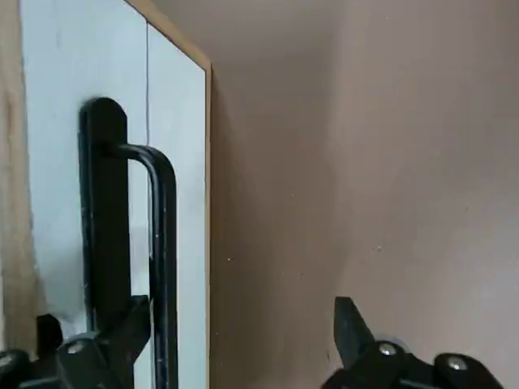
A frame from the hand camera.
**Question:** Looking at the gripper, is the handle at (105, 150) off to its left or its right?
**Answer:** left

